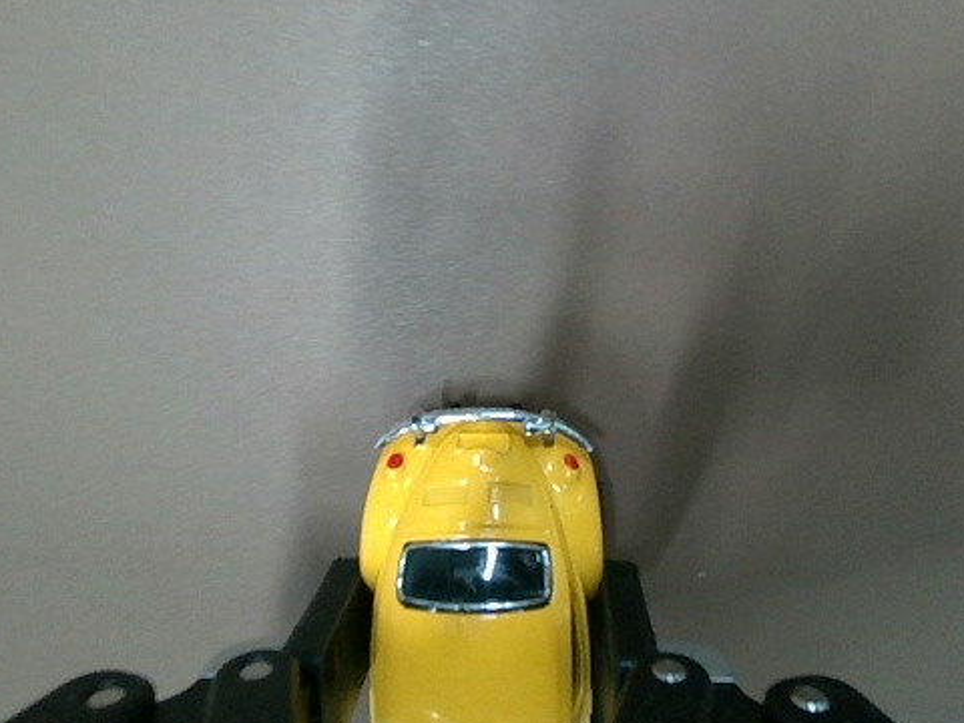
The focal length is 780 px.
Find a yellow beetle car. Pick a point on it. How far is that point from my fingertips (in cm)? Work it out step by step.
Where the fingertips would meet: pixel (483, 604), depth ≈ 16.4 cm
Yellow beetle car: pixel (483, 511), depth ≈ 13.2 cm
Forward = object depth - fingertip depth = 13.2 - 16.4 = -3.2 cm
Right of the fingertips ≈ 0.2 cm
Down from the fingertips ≈ -2.8 cm
Distance = √(forward² + right² + down²) = √((-3.2)² + 0.2² + (-2.8)²) = 4.3 cm
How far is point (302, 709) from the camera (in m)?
0.113
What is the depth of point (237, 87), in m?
0.143
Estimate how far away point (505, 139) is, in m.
0.143
